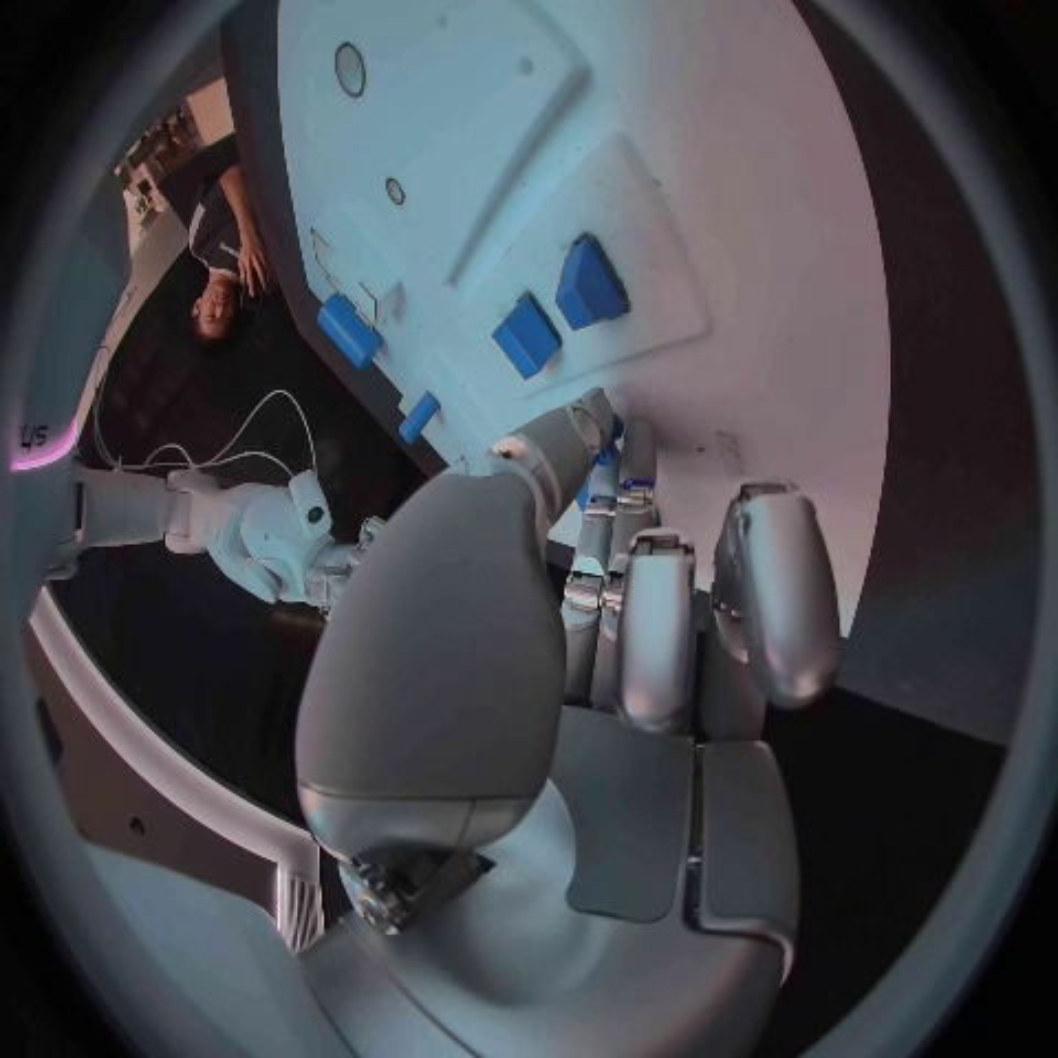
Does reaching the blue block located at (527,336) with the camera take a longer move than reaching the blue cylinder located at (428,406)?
no
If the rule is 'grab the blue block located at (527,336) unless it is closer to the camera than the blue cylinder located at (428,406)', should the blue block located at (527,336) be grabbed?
no
